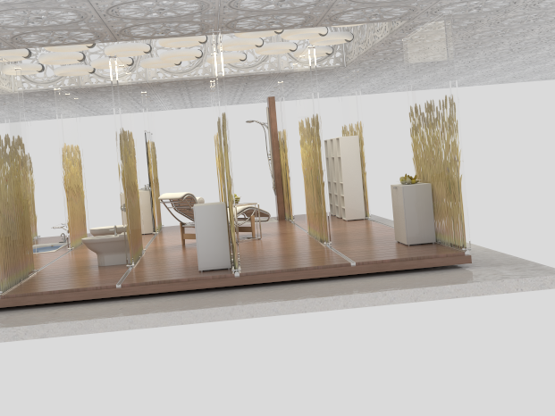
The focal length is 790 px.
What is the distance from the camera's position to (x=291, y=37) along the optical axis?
12085 millimetres

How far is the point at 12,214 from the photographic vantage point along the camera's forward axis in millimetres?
8906

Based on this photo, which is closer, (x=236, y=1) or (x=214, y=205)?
(x=236, y=1)

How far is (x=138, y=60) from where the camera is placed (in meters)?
14.5

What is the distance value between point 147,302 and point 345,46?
809cm

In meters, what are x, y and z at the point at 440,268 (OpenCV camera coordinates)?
(1.78, 0.66, 8.76)

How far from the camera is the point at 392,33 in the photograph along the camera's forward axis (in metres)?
11.0

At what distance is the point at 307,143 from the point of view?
11049mm

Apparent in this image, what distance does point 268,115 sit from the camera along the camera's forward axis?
1539 centimetres

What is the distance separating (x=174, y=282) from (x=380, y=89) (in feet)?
44.8

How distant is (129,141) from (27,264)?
6.72 ft

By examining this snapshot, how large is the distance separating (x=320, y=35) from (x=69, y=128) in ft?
14.7

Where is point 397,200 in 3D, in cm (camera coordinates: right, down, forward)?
(148, -10, 987)

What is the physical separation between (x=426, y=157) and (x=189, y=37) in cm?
393

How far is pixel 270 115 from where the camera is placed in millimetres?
15300

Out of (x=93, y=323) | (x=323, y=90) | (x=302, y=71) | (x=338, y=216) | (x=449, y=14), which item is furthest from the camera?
(x=323, y=90)

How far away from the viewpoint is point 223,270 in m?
8.73

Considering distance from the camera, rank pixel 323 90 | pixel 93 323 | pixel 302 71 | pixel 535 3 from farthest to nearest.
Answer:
pixel 323 90
pixel 302 71
pixel 535 3
pixel 93 323

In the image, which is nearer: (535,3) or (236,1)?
(236,1)

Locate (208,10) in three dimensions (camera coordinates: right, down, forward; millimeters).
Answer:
(-721, -2075, 8203)

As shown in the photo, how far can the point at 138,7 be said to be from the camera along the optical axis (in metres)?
7.78

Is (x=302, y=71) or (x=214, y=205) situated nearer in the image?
(x=214, y=205)

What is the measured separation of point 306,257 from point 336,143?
5.16 m
